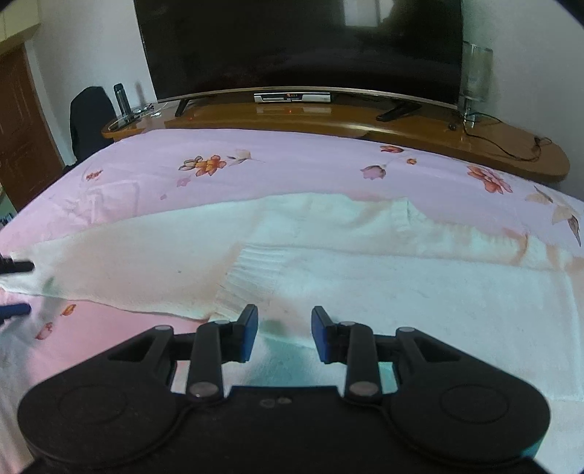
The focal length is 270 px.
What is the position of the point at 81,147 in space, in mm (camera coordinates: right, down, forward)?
(-1657, -813, 1645)

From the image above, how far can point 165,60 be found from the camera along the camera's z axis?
84.7 cm

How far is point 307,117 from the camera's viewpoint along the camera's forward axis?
2.439 ft

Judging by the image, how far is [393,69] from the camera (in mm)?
603

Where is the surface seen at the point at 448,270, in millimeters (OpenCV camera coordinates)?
(131, 18, 190)

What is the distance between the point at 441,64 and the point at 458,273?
682 millimetres

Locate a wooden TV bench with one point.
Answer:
(365,116)

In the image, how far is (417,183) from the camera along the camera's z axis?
0.933 ft

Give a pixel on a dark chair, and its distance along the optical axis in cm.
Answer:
(89, 116), 148.9 cm

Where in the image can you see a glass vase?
(476, 73)

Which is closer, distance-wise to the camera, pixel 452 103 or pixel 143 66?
pixel 452 103

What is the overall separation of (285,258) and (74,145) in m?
2.490

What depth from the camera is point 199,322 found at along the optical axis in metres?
0.185

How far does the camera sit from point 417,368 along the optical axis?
61 mm

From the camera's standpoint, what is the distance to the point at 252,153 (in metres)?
0.369

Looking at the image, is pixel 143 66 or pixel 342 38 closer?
pixel 342 38

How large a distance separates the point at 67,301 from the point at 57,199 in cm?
29.3

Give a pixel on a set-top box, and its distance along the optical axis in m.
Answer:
(292,97), 0.808 m

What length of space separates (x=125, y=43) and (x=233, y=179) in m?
1.663

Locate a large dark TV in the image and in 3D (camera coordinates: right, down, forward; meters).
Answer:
[299, 43], at (0.045, -0.621, 0.658)

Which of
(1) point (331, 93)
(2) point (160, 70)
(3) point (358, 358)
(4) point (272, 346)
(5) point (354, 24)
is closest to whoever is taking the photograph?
(3) point (358, 358)

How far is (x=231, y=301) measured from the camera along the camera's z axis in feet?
0.626

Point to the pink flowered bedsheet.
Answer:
(277, 160)
